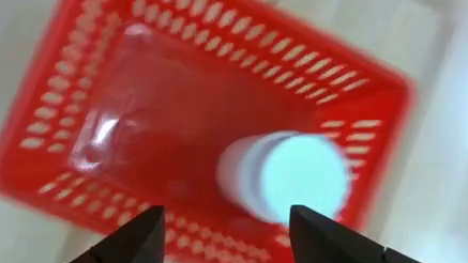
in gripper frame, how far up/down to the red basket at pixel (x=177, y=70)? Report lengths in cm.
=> The gripper should go 3.8 cm up.
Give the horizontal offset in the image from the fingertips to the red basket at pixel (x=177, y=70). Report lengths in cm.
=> My estimate is 2.4 cm left.
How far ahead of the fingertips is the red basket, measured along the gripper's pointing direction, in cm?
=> 10.1 cm from the fingertips.
